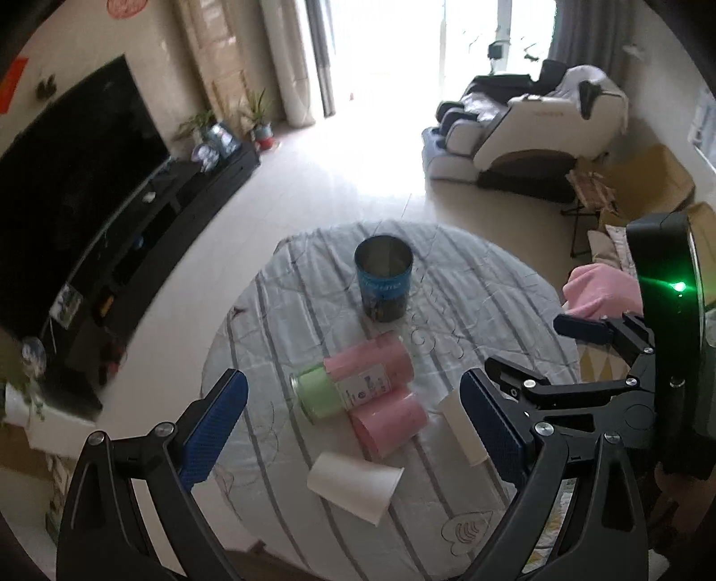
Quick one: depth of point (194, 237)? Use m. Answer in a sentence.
Point (194, 237) is at a depth of 1.515 m.
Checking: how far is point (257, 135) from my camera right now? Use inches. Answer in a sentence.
In camera coordinates, point (257, 135) has a depth of 75.3 in.
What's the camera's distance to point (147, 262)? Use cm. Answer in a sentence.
The distance from the camera to point (147, 262) is 121.3 cm.
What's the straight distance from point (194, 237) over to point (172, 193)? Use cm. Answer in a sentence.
Measured in 3D, the distance from point (194, 237) to point (172, 193) is 34.0 cm.
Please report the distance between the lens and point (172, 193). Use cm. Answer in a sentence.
In this image, the depth of point (172, 193) is roughly 124.9 cm.
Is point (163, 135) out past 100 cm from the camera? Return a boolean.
true
